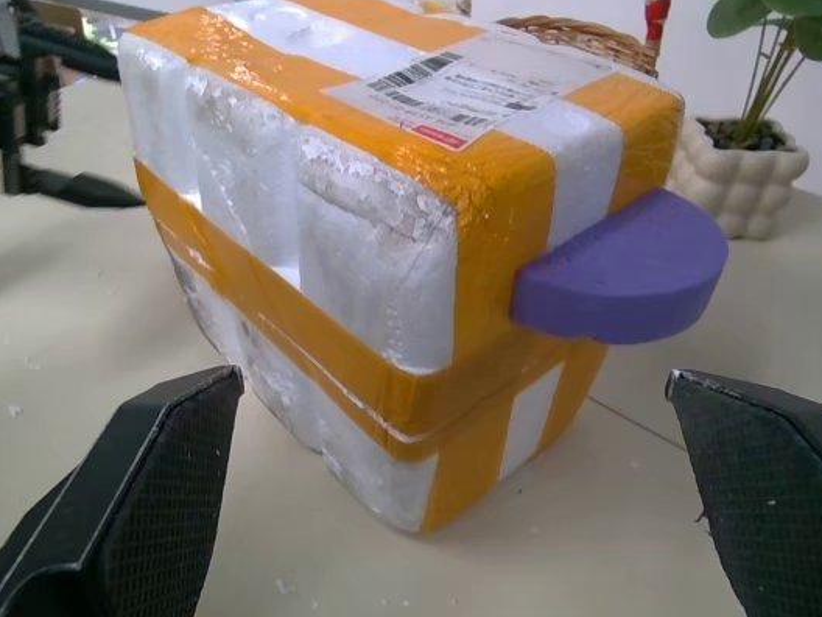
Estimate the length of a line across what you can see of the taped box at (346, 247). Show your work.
Actual size ≈ 23.4 cm
Edges: (286, 424), (425, 15)
Size in the image = sqrt((425 - 286)^2 + (424 - 15)^2) = 432 px
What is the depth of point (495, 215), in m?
0.194
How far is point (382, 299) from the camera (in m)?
0.214
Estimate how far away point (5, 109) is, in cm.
33.3
